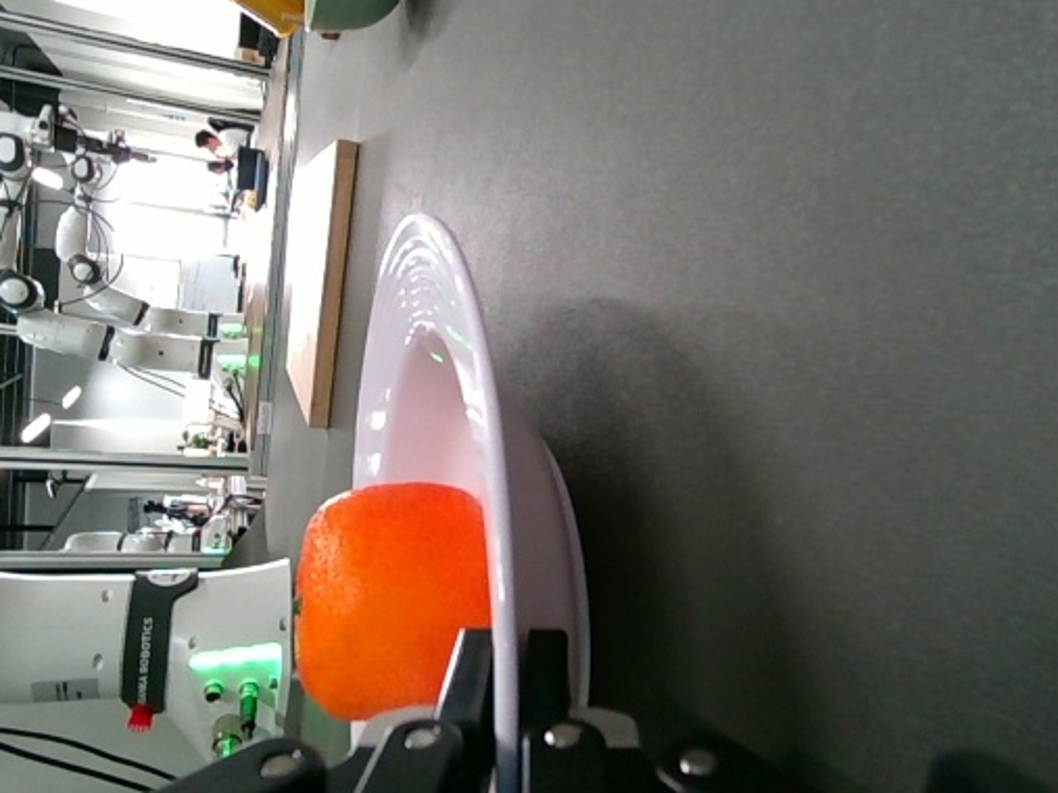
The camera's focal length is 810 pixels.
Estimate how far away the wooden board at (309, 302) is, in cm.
74.0
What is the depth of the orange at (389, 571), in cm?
19.6
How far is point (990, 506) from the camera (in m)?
0.102
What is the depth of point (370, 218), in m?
0.552
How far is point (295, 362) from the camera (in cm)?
84.0
